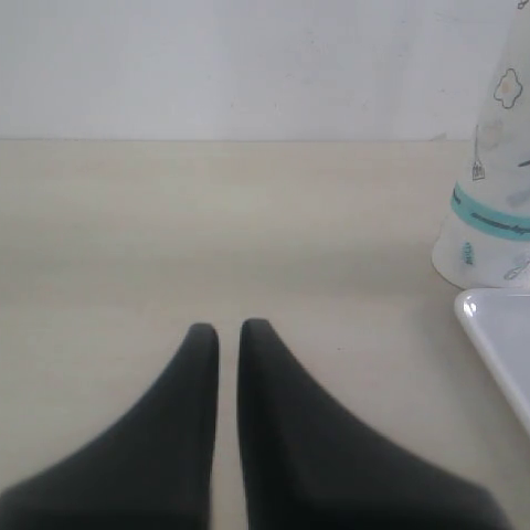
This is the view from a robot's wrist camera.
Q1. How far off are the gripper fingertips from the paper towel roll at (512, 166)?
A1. 330 mm

